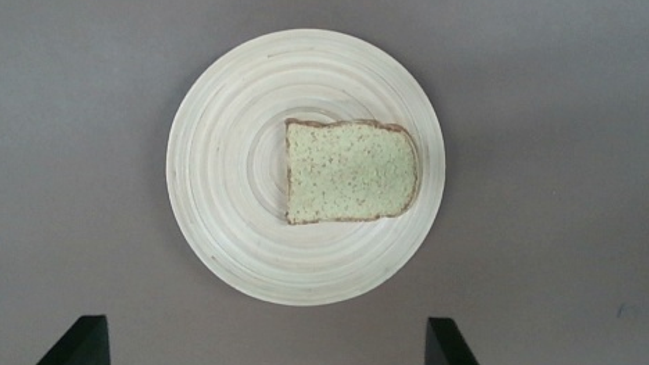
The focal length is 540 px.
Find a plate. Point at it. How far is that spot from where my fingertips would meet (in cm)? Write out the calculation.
Where the fingertips would meet: pixel (267, 349), depth: about 16.4 cm
Plate: pixel (304, 74), depth: about 57.7 cm
Forward = object depth - fingertip depth = 57.7 - 16.4 = 41.3 cm
Right of the fingertips: about 1.4 cm
Down from the fingertips: about -13.9 cm
Straight-line distance = sqrt(forward^2 + right^2 + down^2) = sqrt(41.3^2 + 1.4^2 + (-13.9)^2) = 43.6 cm
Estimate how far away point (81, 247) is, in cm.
61.5
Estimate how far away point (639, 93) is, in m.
0.624
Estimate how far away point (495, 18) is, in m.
0.605
